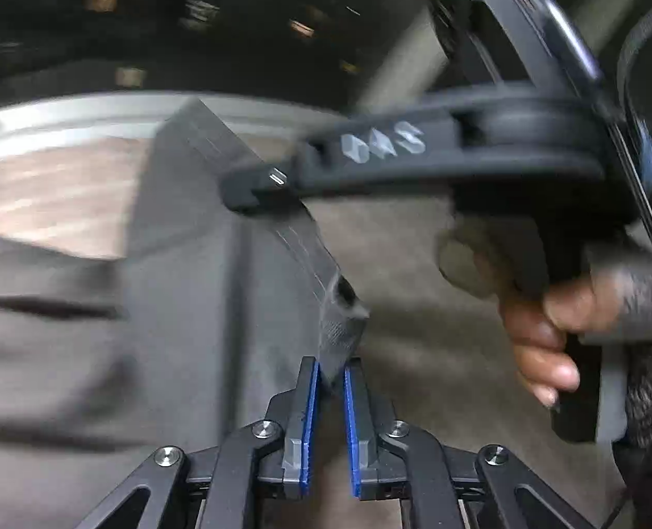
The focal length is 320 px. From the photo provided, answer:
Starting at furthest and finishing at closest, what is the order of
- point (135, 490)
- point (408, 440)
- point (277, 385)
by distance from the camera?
point (277, 385) > point (408, 440) > point (135, 490)

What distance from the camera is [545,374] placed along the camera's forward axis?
87mm

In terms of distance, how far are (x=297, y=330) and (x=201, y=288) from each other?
45 mm

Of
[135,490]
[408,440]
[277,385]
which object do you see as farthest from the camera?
[277,385]

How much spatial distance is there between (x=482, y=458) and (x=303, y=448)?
43mm

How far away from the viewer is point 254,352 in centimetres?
12.5

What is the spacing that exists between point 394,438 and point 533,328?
60 millimetres

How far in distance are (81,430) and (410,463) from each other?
4.92 inches

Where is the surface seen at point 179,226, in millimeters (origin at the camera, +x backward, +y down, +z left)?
(-139, -19, 69)

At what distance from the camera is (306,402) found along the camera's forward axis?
86mm

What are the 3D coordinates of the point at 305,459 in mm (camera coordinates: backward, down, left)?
(-64, 45, 5)

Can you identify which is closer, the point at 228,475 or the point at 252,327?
the point at 228,475

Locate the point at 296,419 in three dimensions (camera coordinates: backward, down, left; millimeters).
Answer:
(-78, 41, 8)

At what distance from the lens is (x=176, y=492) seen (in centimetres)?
5.1

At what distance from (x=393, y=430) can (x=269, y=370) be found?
62 mm

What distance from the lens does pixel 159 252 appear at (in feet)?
0.46

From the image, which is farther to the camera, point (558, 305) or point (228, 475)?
point (558, 305)

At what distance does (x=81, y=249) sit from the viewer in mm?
181

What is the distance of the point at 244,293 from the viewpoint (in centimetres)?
13.4

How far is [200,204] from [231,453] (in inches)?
4.49

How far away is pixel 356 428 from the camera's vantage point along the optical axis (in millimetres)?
74

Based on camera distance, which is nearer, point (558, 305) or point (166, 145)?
point (558, 305)

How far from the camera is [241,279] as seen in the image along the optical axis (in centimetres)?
13.5
